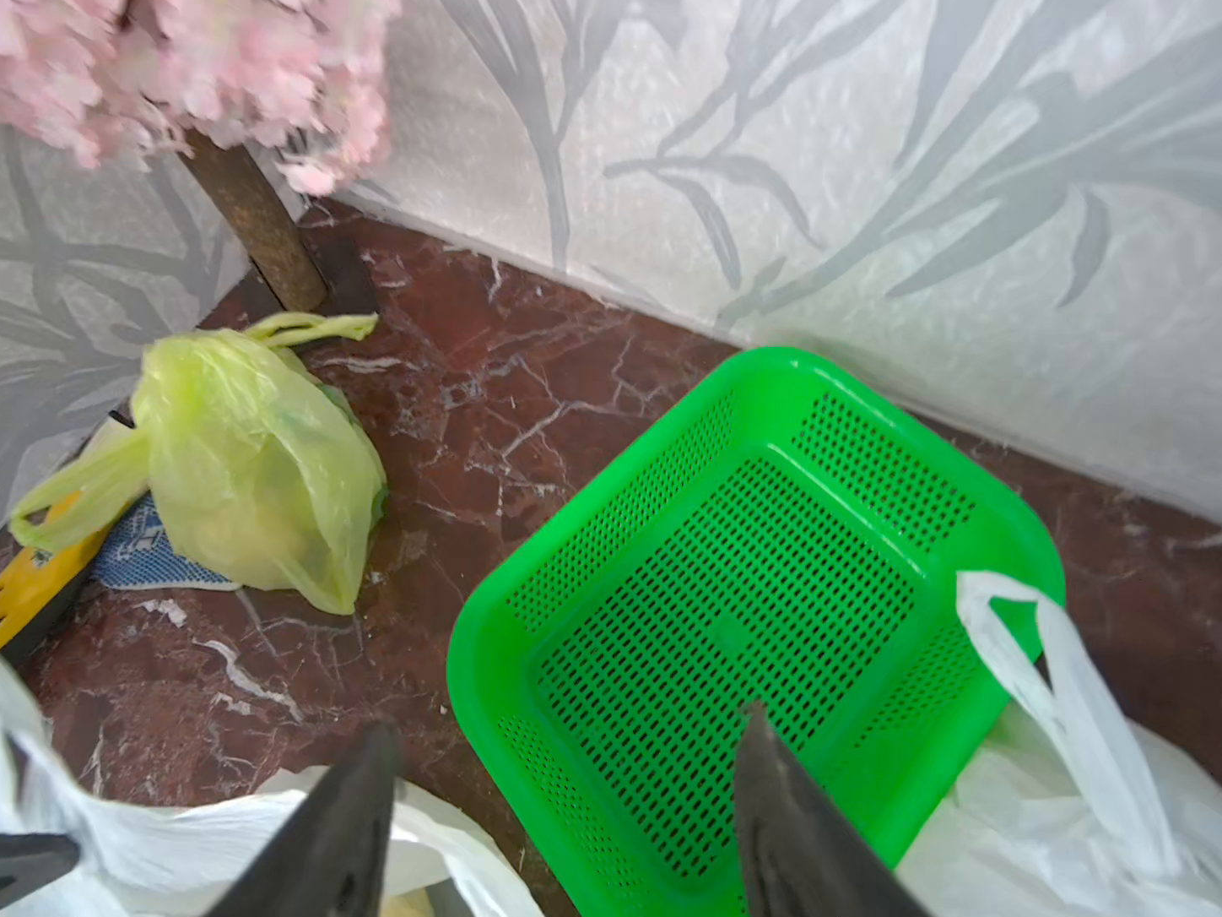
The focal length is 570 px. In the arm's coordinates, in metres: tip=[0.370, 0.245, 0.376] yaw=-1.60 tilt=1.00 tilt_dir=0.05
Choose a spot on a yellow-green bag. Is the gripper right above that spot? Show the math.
Yellow-green bag: pixel (250, 449)
Going straight down, the gripper lands at: (625, 773)
Error right in the image ≈ -0.269 m
Error up in the image ≈ 0.194 m
Image right, in the arm's axes = (cos(yaw), sin(yaw)) = (cos(-1.60), sin(-1.60)) = (-0.029, -1.000)
Image up, in the arm's axes = (-sin(yaw), cos(yaw)) = (1.000, -0.029)
Move = error right × image right + error up × image up = -0.269 × (-0.029, -1.000) + 0.194 × (1.000, -0.029) = (0.202, 0.263) m
Target = tip + move = (0.370, 0.245) + (0.202, 0.263) = (0.572, 0.508) m
Length of the move = √(0.202² + 0.263²) = 0.332 m
Lined up (within 0.02 m)? 0.332 ≥ 0.02, so no
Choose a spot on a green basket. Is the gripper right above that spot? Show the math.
Green basket: pixel (750, 566)
Going straight down, the gripper lands at: (625, 773)
Error right in the image ≈ 0.113 m
Error up in the image ≈ 0.143 m
Image right, in the arm's axes = (cos(yaw), sin(yaw)) = (cos(-1.60), sin(-1.60)) = (-0.029, -1.000)
Image up, in the arm's axes = (-sin(yaw), cos(yaw)) = (1.000, -0.029)
Move = error right × image right + error up × image up = 0.113 × (-0.029, -1.000) + 0.143 × (1.000, -0.029) = (0.140, -0.117) m
Target = tip + move = (0.370, 0.245) + (0.140, -0.117) = (0.510, 0.128) m
Length of the move = √(0.140² + (-0.117)²) = 0.182 m
Lined up (within 0.02 m)? 0.182 ≥ 0.02, so no
